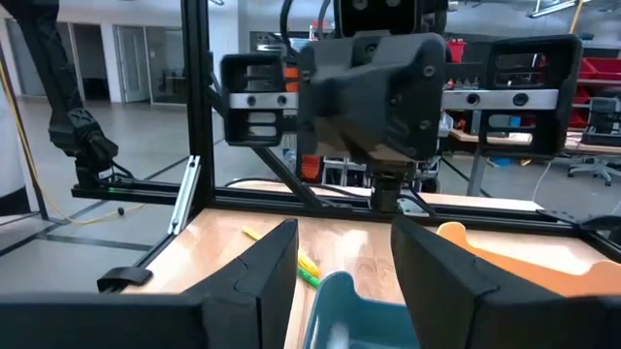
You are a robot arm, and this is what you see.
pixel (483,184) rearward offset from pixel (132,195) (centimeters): 260
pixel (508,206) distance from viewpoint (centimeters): 68
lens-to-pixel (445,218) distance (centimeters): 60
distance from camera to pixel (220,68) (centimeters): 20
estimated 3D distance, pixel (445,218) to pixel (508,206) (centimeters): 20
